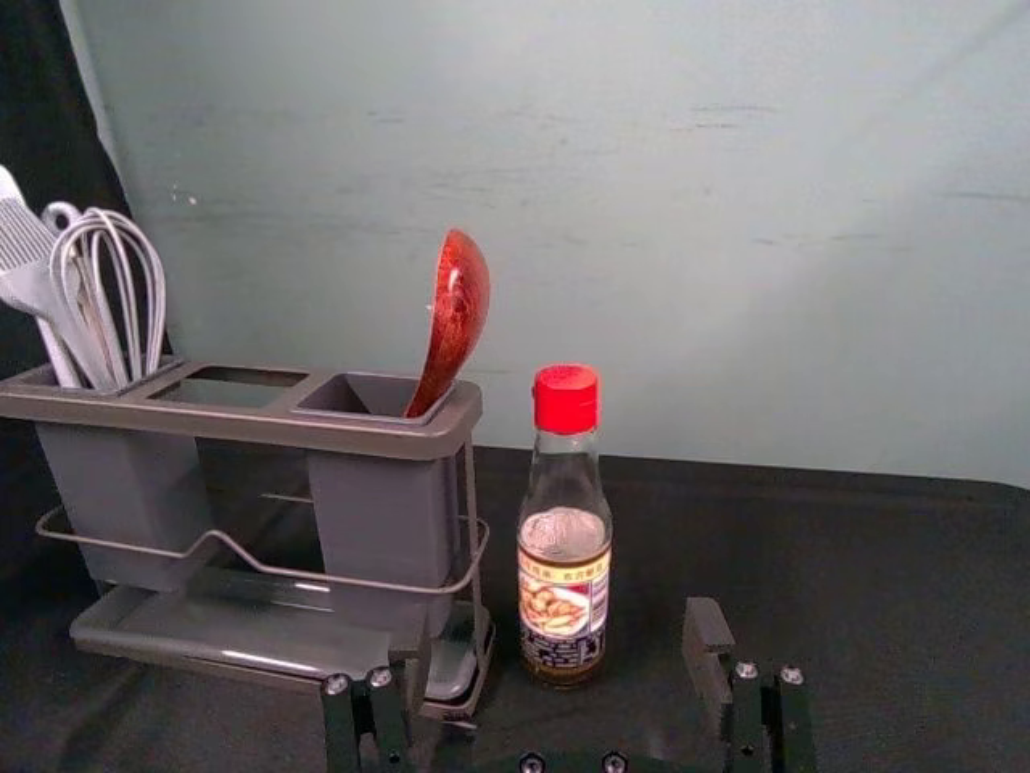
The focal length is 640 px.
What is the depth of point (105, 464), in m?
0.31
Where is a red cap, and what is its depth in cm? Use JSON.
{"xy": [564, 387], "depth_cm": 26.8}
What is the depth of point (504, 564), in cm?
43.3
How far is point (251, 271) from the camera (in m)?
0.88
